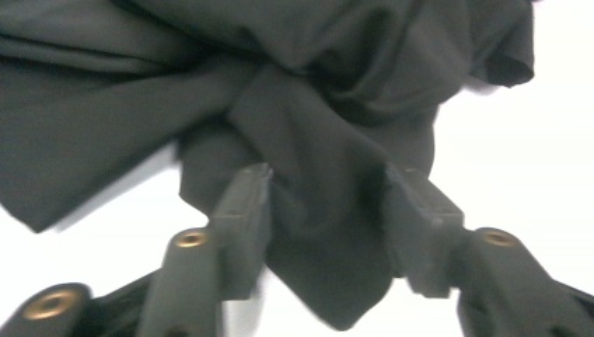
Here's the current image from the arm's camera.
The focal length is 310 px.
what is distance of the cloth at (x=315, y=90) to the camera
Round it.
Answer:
Its depth is about 13 centimetres.
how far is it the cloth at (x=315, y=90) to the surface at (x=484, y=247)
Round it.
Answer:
They're about 9 centimetres apart.
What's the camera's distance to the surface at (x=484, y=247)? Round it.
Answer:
6 centimetres, roughly.
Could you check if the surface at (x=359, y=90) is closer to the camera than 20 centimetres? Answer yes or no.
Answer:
yes
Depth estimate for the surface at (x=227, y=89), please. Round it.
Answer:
The depth is 13 centimetres.
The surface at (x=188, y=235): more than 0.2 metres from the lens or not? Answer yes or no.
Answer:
no
